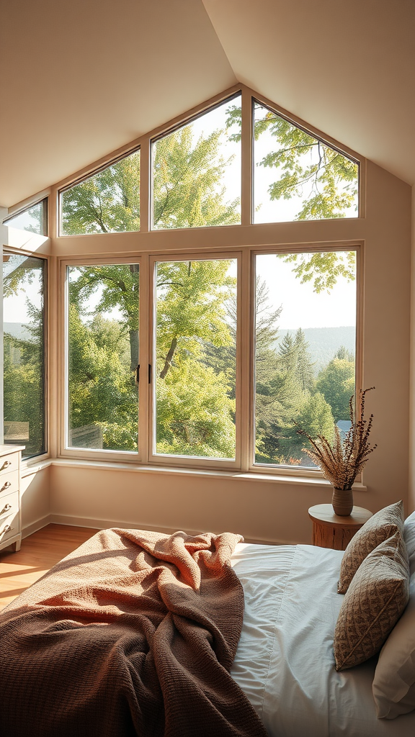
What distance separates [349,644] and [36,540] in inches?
125

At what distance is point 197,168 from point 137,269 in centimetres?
96

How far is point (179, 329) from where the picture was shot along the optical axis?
4.29 m

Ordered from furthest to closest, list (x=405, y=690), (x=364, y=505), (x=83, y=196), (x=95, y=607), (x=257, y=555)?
(x=83, y=196)
(x=364, y=505)
(x=257, y=555)
(x=95, y=607)
(x=405, y=690)

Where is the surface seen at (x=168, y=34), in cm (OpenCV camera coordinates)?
(-24, -206, 321)

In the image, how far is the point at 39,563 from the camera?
146 inches

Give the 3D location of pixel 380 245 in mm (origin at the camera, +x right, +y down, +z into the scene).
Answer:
(1231, -878, 3693)

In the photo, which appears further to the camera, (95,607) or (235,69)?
(235,69)

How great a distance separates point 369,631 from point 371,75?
8.20ft

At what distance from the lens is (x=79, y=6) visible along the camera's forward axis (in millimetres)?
2693

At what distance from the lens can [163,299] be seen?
4.35 m

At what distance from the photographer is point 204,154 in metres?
4.20

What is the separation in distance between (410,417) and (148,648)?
2535mm

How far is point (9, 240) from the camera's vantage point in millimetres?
4023

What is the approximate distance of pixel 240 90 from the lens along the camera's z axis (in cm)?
409

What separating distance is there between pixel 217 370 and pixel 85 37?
94.2 inches

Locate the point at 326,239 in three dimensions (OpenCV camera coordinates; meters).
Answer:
(0.88, -0.95, 3.82)

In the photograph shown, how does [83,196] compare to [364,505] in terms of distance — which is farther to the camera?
[83,196]

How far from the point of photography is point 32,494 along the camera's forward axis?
4312 mm

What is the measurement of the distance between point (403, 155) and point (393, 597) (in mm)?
2660

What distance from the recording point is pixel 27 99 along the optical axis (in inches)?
123

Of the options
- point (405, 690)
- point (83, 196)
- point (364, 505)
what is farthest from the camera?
point (83, 196)

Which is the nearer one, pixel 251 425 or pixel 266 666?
pixel 266 666
